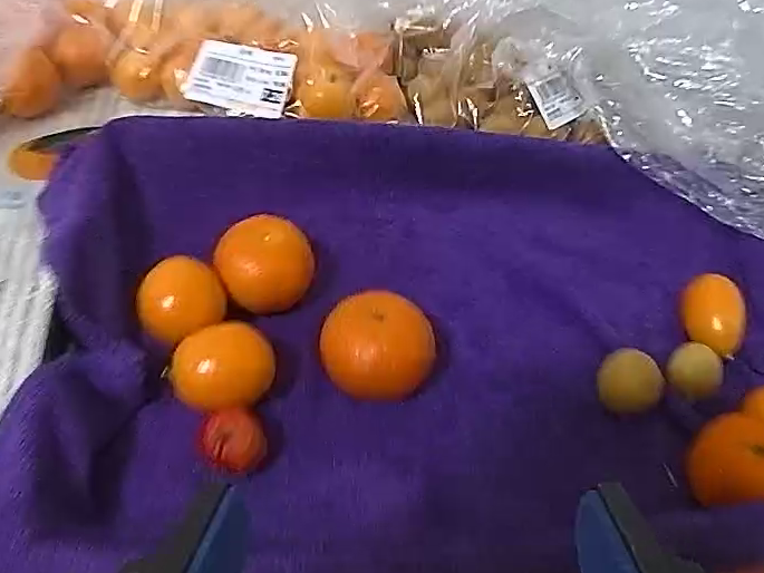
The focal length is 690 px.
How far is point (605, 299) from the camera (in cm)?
31.5
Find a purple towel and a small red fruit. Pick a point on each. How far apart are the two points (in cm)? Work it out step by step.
Purple towel: at (544, 258), depth ~ 32.6 cm
Small red fruit: at (234, 444), depth ~ 21.7 cm
Difference across the image ~ 14.1 cm
Depth difference = 32.6 - 21.7 = 10.9 cm
Straight-line distance = sqrt(difference across the image**2 + depth difference**2) = sqrt(14.1**2 + 10.9**2) = 17.8 cm
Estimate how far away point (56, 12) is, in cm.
33.8
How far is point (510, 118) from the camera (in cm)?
36.2
